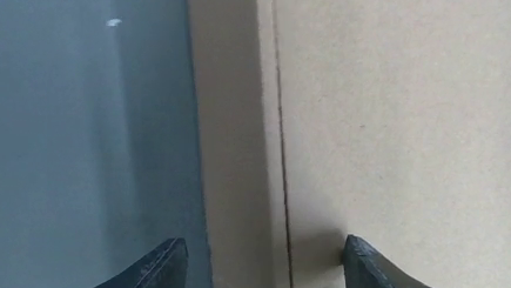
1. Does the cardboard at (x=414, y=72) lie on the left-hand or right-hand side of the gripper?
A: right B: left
A
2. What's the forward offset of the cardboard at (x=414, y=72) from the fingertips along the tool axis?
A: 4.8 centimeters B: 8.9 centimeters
A
